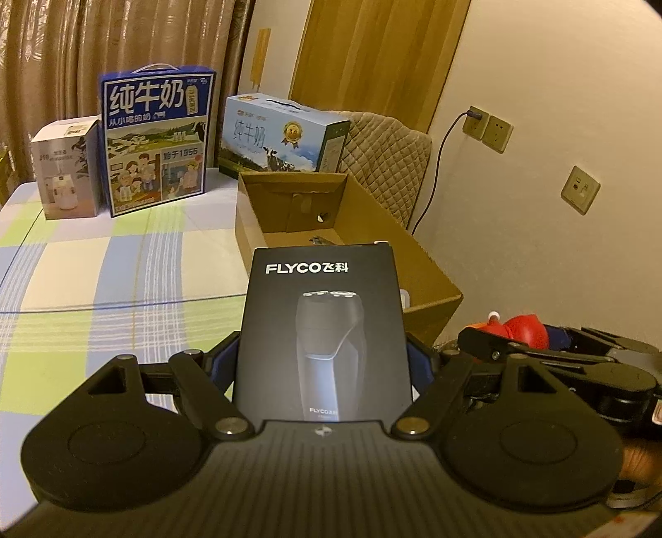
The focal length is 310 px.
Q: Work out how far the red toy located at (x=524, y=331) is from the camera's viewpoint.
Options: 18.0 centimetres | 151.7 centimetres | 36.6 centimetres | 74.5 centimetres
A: 18.0 centimetres
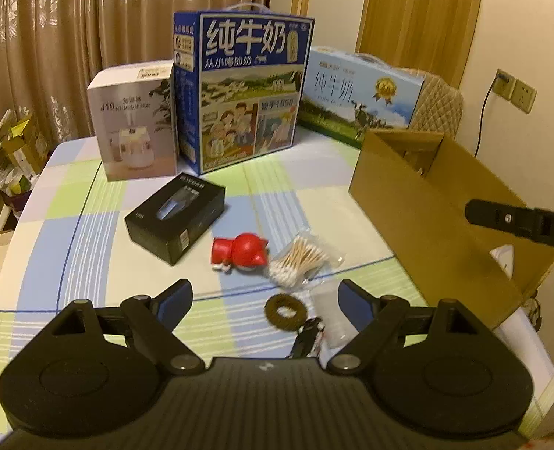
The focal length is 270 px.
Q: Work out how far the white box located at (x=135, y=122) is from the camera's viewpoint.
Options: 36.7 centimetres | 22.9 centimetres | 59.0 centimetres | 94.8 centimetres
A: 36.7 centimetres
